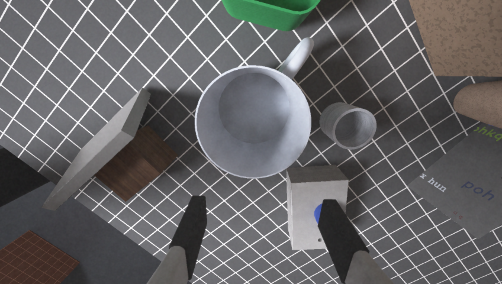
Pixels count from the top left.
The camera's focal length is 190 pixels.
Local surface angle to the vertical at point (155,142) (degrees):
0
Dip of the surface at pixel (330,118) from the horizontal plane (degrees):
90
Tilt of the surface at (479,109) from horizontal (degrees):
82
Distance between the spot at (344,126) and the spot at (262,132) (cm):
9.9
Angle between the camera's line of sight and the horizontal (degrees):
70
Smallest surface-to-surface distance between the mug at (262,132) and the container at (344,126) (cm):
3.5
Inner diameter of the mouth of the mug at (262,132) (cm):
9.1
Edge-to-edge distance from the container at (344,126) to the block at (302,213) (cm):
3.9
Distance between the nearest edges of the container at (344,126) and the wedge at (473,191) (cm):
11.9
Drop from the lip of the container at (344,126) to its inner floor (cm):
4.0
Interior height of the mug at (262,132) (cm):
7.9
